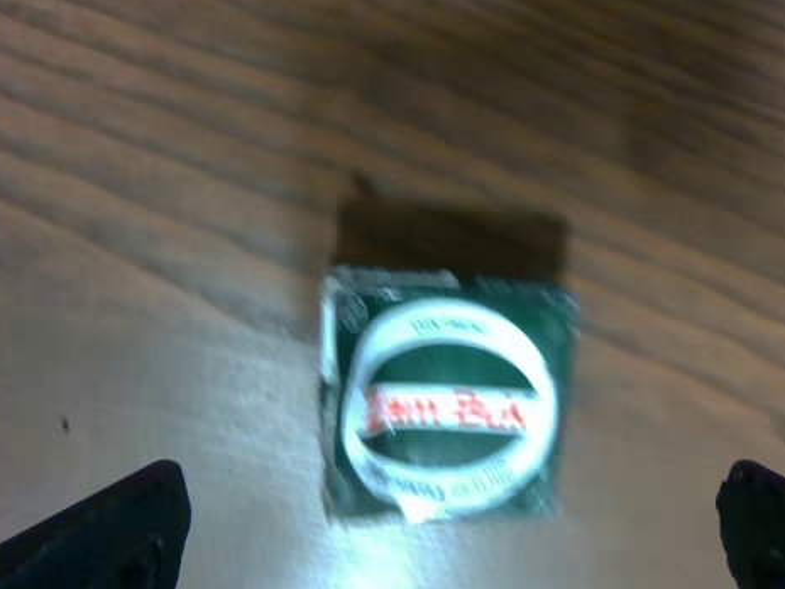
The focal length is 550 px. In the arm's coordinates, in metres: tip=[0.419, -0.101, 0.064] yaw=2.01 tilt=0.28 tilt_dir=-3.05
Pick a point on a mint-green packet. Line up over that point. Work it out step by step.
Mint-green packet: pixel (447, 344)
Going straight down, the gripper lands at: (429, 407)
Error right in the image ~ 0.004 m
Error up in the image ~ 0.016 m
Image right, in the arm's axes = (cos(yaw), sin(yaw)) = (cos(2.01), sin(2.01)) = (-0.425, 0.905)
Image up, in the arm's axes = (-sin(yaw), cos(yaw)) = (-0.905, -0.425)
Move = error right * image right + error up * image up = 0.004 * (-0.425, 0.905) + 0.016 * (-0.905, -0.425) = (-0.016, -0.003) m
Target = tip + move = (0.419, -0.101) + (-0.016, -0.003) = (0.403, -0.104) m
Distance to move = sqrt((-0.016)**2 + (-0.003)**2) = 0.016 m
Lined up before the move (within 0.02 m)? 0.016 < 0.02, so yes
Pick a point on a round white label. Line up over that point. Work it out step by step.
Round white label: pixel (432, 491)
Going straight down, the gripper lands at: (429, 407)
Error right in the image ~ 0.001 m
Error up in the image ~ -0.022 m
Image right, in the arm's axes = (cos(yaw), sin(yaw)) = (cos(2.01), sin(2.01)) = (-0.425, 0.905)
Image up, in the arm's axes = (-sin(yaw), cos(yaw)) = (-0.905, -0.425)
Move = error right * image right + error up * image up = 0.001 * (-0.425, 0.905) + (-0.022) * (-0.905, -0.425) = (0.019, 0.010) m
Target = tip + move = (0.419, -0.101) + (0.019, 0.010) = (0.438, -0.091) m
Distance to move = sqrt(0.019**2 + 0.010**2) = 0.021 m
Lined up before the move (within 0.02 m)? 0.021 >= 0.02, so no
